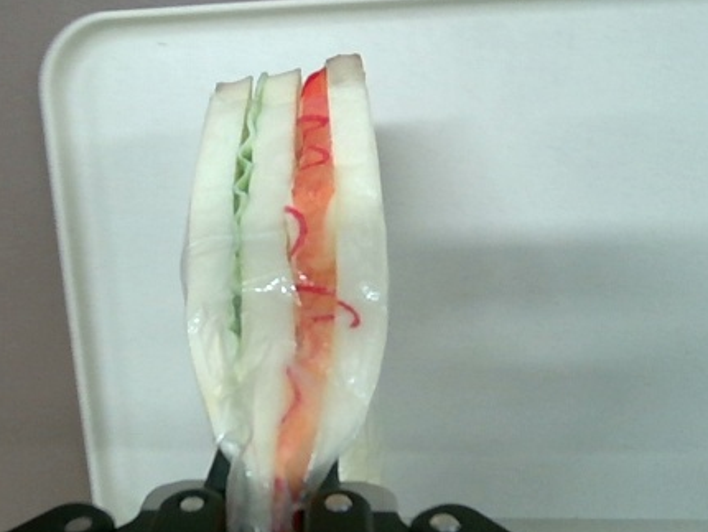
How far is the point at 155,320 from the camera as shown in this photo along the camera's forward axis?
0.31 meters

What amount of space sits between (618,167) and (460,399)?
0.13 metres

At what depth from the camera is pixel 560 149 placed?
28.1 cm

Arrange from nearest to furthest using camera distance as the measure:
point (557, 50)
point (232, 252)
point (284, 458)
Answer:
1. point (284, 458)
2. point (232, 252)
3. point (557, 50)

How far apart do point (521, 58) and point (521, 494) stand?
0.672 ft

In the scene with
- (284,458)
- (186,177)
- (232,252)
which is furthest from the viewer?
(186,177)

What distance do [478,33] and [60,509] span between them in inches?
9.43

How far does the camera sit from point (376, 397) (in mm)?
309

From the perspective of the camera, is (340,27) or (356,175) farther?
(340,27)

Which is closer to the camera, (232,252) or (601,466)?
(232,252)

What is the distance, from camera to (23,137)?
295mm

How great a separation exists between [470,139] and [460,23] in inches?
1.94

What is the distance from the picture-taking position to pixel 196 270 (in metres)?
0.15

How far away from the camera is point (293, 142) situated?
0.17 m

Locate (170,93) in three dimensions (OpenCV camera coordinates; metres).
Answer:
(-0.083, -0.079, 0.285)

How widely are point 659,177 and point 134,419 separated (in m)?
0.27

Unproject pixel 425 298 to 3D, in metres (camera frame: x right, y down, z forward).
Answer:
(0.033, 0.015, 0.298)

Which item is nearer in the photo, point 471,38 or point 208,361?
point 208,361

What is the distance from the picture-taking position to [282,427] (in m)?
0.14

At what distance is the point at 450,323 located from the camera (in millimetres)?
300

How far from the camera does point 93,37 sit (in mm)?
281

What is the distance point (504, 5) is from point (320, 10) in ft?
0.26

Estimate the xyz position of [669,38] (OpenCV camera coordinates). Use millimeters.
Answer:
(132, -96, 269)
